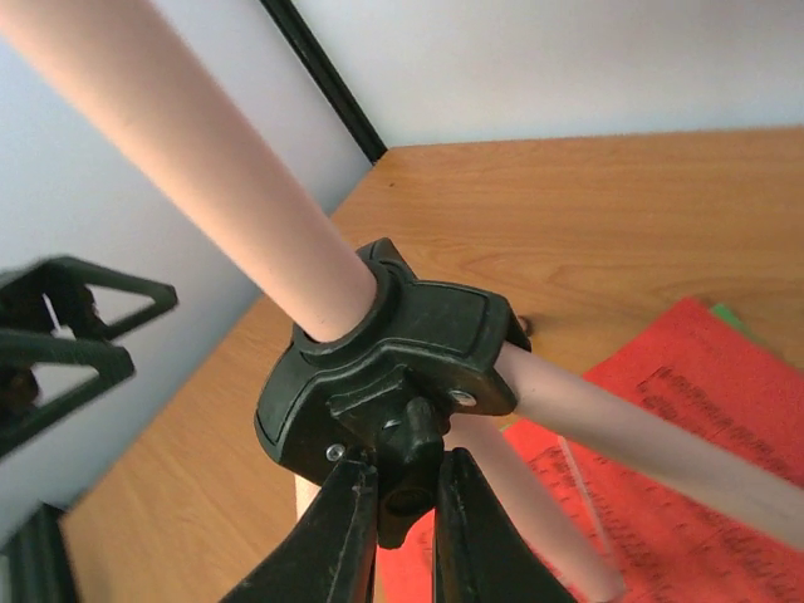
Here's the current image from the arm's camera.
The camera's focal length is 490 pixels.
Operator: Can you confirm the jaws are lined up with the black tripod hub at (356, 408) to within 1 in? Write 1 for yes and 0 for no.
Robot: 1
